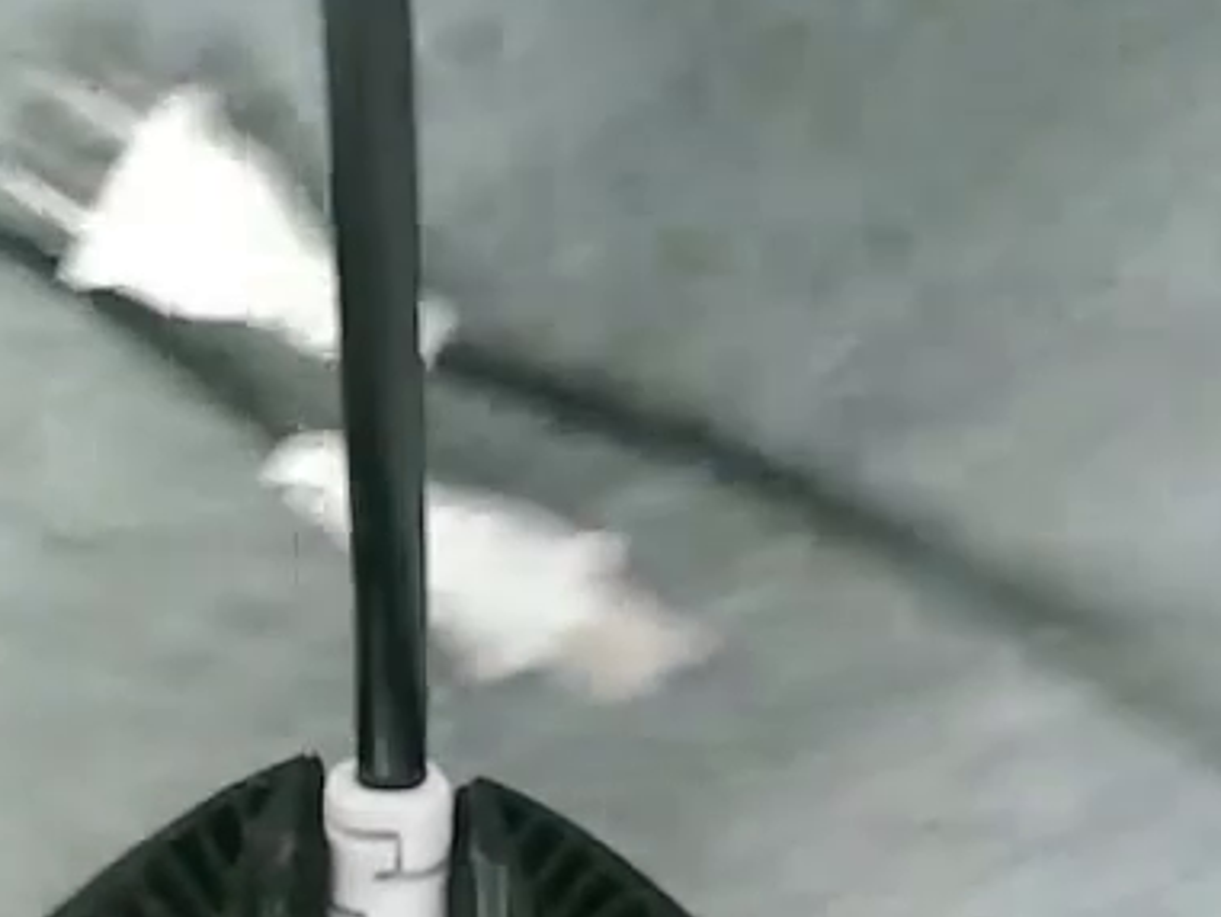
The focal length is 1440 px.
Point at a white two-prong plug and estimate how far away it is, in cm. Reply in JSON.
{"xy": [190, 222], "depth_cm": 17.6}
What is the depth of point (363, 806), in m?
0.126
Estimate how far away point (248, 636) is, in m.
0.200
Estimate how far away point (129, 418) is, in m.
0.187
